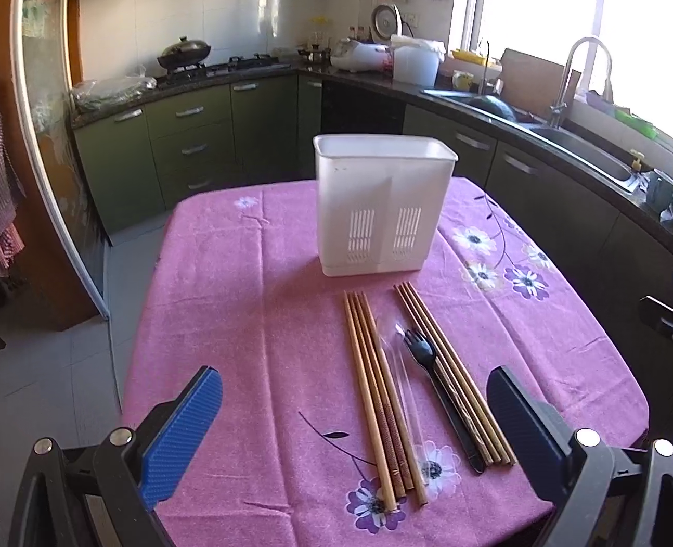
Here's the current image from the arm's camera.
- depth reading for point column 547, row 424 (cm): 6.8
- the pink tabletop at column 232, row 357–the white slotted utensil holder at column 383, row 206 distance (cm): 21.8
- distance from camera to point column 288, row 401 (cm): 27.0
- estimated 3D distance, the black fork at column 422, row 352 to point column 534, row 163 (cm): 70.3
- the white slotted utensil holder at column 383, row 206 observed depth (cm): 32.6
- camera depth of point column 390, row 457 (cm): 22.9
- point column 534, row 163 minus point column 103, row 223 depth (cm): -76.0
